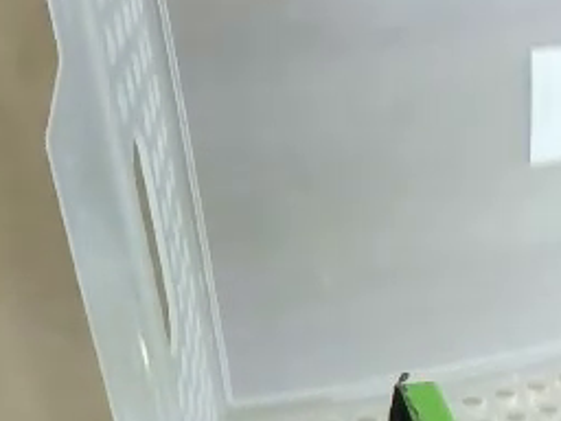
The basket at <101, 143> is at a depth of 14cm.
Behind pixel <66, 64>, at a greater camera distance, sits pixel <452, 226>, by 11cm.
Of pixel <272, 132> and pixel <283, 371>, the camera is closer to pixel <272, 132>.
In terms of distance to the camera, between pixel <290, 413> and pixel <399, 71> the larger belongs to pixel <290, 413>.
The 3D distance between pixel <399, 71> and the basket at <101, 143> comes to 10cm.
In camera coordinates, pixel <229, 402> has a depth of 26cm.
